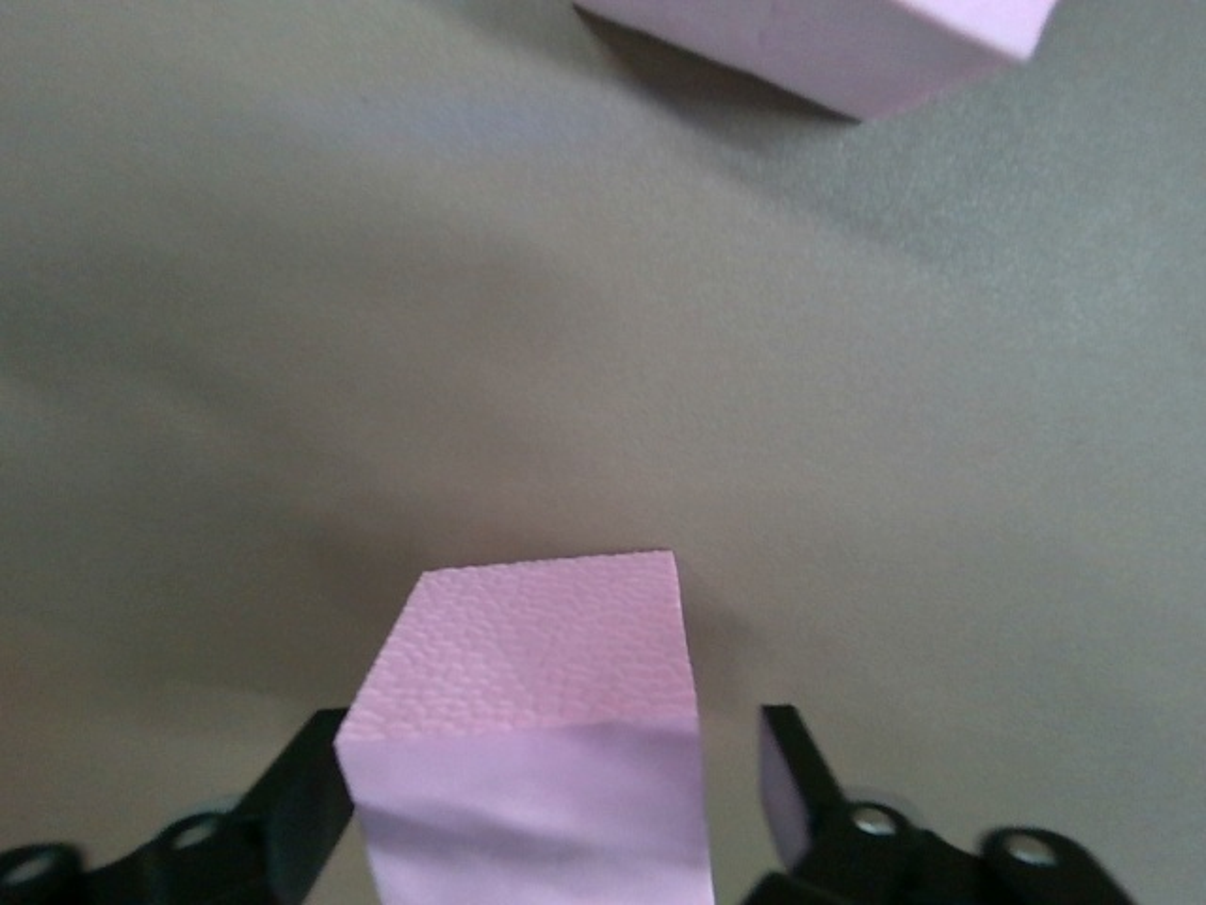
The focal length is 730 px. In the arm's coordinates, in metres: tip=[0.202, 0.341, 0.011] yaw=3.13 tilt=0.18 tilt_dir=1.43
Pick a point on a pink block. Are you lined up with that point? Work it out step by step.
Pink block: pixel (530, 738)
Spot straight below the gripper: (559, 721)
Error right in the picture: about 0.000 m
Error up in the picture: about 0.029 m (as if seen from straight overhead; perspective puts the point's pixel below the landing spot)
Picture right, in the arm's axes = (cos(yaw), sin(yaw)) = (cos(3.13), sin(3.13)) = (-1.000, 0.012)
Picture up, in the arm's axes = (-sin(yaw), cos(yaw)) = (-0.012, -1.000)
Move = error right * picture right + error up * picture up = 0.000 * (-1.000, 0.012) + 0.029 * (-0.012, -1.000) = (0.000, -0.029) m
Target = tip + move = (0.202, 0.341) + (0.000, -0.029) = (0.202, 0.312) m
Length of the move = sqrt(0.000^2 + (-0.029)^2) = 0.029 m
Lined up (within 0.02 m)? 0.029 >= 0.02, so no
